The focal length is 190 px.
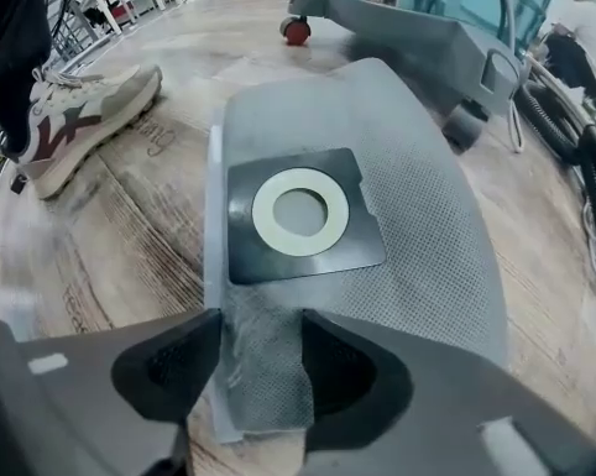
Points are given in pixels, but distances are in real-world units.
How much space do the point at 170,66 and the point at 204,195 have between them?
1.290 ft

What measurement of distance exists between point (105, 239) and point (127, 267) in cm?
5.5

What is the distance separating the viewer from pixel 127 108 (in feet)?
0.54

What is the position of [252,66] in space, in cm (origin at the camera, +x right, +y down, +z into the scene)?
(-6.1, -27.7, 22.5)

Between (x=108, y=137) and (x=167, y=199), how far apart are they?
19.5 centimetres

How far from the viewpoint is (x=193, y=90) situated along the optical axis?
21.0cm

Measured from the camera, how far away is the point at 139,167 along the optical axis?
0.549 feet

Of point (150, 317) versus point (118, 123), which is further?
point (118, 123)

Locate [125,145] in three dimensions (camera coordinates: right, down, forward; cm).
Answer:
(-24.4, -13.3, 17.9)

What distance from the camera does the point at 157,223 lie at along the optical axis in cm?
14.9

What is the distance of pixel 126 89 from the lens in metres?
0.14

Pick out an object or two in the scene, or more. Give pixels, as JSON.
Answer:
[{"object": "grey fabric dust bag", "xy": [424, 220]}, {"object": "cream ring", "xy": [299, 213]}]

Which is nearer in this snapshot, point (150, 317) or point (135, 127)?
point (150, 317)

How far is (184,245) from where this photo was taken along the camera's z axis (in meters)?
0.14

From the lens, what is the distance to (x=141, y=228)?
0.15 metres

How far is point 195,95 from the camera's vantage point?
20.5cm

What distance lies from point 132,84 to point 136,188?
0.17 meters

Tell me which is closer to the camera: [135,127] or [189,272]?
[189,272]
